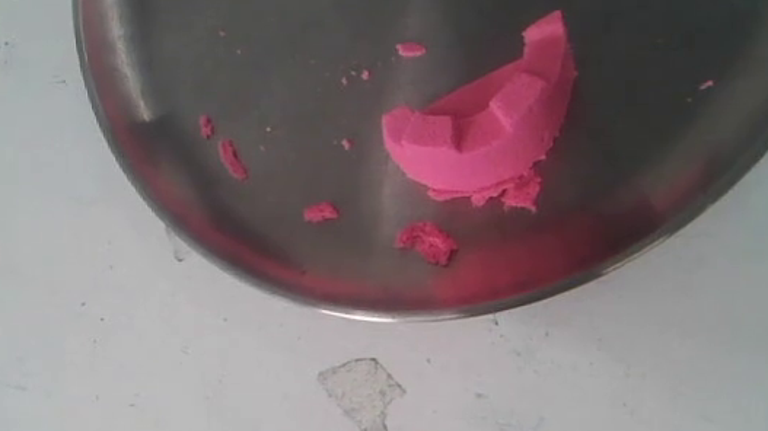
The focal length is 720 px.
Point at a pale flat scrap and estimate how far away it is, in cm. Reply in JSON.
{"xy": [363, 395], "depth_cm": 24.2}
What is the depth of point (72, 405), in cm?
27.4
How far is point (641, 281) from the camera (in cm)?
21.8
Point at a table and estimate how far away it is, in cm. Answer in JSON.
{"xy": [77, 424], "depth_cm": 27.3}
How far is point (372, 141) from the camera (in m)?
0.24
